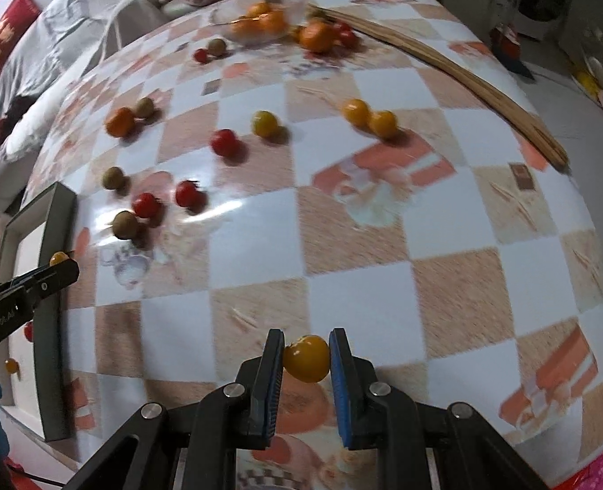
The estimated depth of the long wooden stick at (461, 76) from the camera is 19 cm.
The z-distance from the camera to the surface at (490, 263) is 15 cm.
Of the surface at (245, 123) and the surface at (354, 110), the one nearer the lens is the surface at (354, 110).
